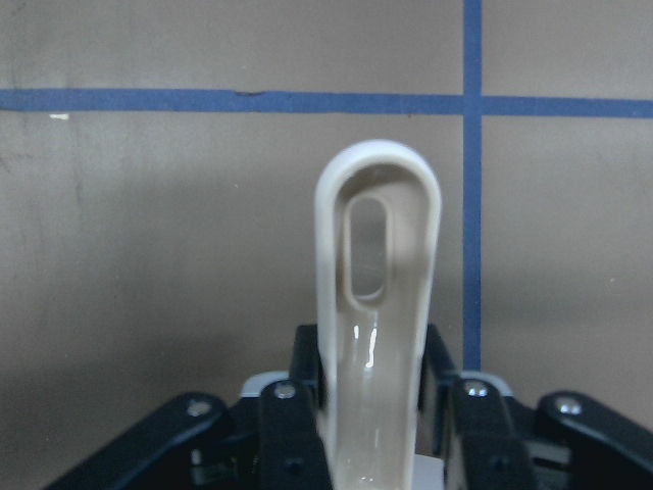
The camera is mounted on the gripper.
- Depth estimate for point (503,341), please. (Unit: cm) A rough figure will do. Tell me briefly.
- The estimated depth of point (503,341) from the camera is 24cm.
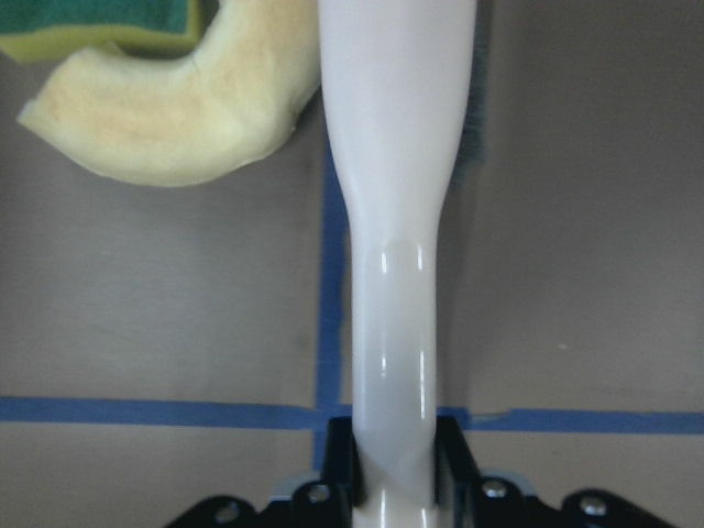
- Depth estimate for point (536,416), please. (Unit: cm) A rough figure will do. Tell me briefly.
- The estimated depth of point (536,416) from the camera is 20cm.
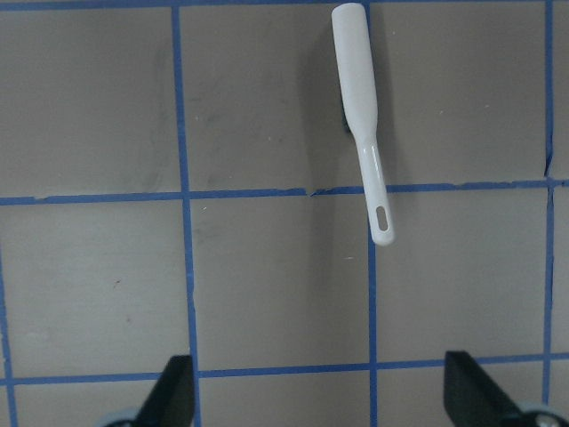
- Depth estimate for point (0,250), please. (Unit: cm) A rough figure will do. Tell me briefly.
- The estimated depth of point (0,250) from the camera is 53cm.
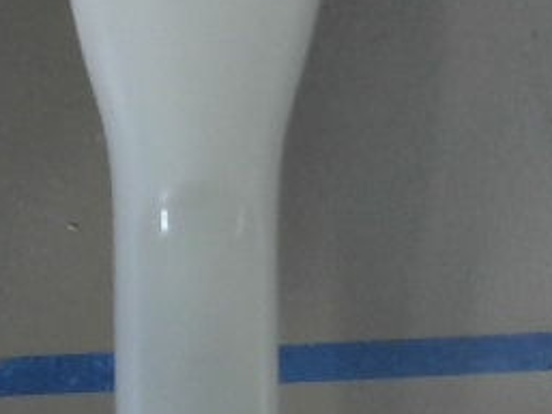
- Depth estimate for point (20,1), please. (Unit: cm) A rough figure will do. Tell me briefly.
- The estimated depth of point (20,1) from the camera is 19cm.
